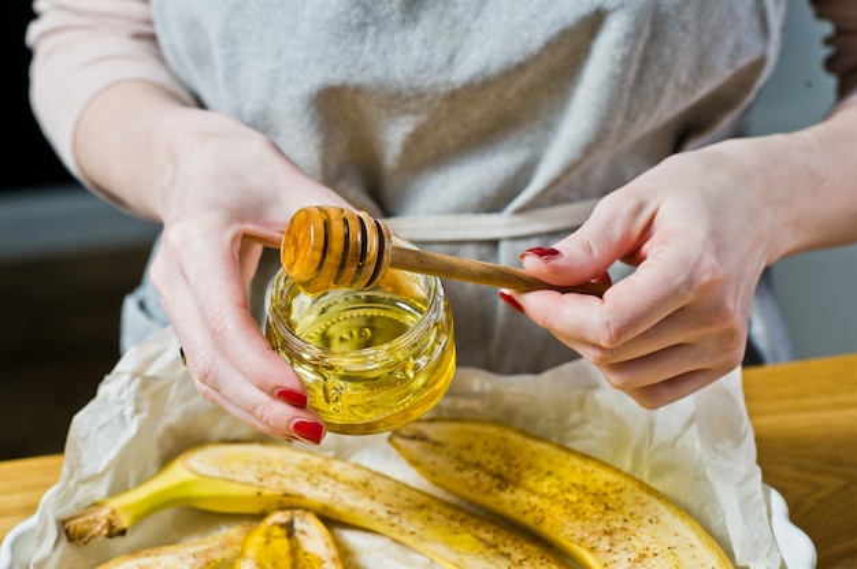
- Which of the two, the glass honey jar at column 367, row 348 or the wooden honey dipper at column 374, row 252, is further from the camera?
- The glass honey jar
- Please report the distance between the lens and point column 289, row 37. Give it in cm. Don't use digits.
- Sixty-nine centimetres
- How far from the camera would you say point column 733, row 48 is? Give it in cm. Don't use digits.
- Seventy centimetres
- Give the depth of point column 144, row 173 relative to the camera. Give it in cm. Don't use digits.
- Sixty-nine centimetres
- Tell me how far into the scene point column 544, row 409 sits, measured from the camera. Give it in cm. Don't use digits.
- Sixty-nine centimetres
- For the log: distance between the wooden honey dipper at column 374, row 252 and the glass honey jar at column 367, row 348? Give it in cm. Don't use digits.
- Nine centimetres
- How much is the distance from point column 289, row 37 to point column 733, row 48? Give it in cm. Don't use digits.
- Twenty centimetres
